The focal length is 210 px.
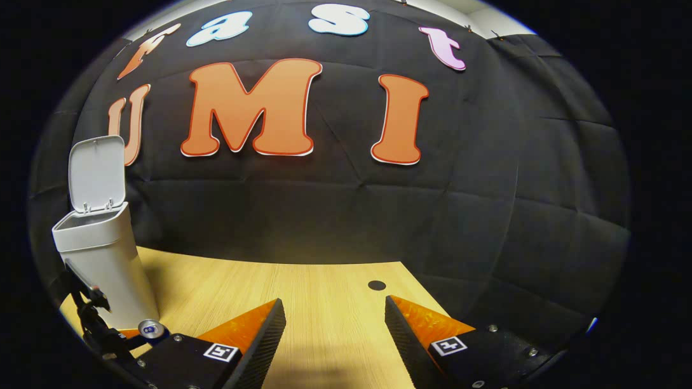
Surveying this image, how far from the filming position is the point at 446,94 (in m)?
0.54

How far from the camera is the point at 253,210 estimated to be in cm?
51.7

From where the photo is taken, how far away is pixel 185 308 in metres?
0.30

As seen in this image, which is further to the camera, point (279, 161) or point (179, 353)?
point (279, 161)

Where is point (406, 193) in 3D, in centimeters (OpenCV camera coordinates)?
(17.7, -0.9, 59.9)

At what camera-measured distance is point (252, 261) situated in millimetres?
563

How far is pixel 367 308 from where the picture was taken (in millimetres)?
424

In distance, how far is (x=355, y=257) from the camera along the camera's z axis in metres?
0.64

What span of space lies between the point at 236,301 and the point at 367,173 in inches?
19.56

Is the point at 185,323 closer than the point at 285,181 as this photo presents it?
Yes

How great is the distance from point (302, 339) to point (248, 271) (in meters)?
0.30

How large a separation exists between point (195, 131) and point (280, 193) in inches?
11.89

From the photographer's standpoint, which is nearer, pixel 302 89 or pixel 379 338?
pixel 379 338

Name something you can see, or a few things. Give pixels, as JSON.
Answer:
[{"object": "bin", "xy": [110, 257]}, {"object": "can", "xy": [151, 328]}]

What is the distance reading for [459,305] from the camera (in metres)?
0.68

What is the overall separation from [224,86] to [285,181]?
33.5 cm

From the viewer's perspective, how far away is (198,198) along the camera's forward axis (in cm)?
46.9

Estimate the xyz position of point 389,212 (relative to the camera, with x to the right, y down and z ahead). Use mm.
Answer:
(128, 55, 606)
